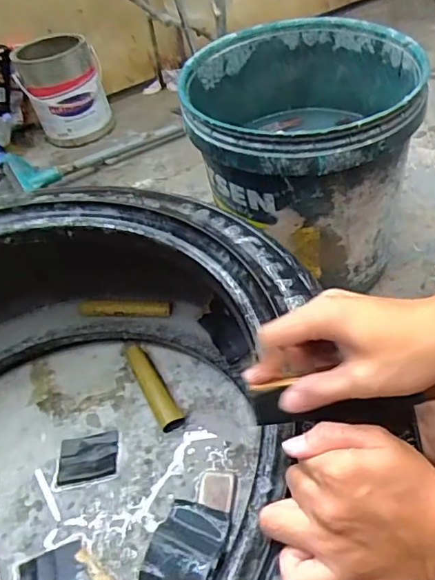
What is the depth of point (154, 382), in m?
0.689
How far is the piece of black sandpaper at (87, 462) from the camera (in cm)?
64.5
